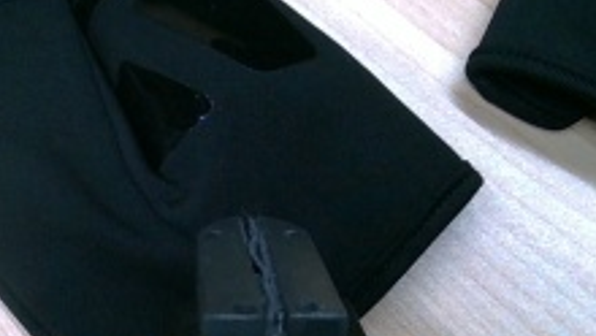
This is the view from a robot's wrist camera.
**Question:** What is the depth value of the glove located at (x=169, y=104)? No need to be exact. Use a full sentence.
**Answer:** In camera coordinates, the glove located at (x=169, y=104) has a depth of 13 centimeters.

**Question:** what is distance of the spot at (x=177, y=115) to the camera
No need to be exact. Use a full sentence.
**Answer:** The camera is separated from the spot at (x=177, y=115) by 13 centimeters.

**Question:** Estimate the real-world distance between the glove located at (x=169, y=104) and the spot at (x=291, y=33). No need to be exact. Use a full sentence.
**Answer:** The actual distance between the glove located at (x=169, y=104) and the spot at (x=291, y=33) is close to 3 centimeters.

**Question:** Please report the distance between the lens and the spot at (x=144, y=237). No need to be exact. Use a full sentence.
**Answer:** Relative to the camera, the spot at (x=144, y=237) sits at a depth of 12 centimeters.

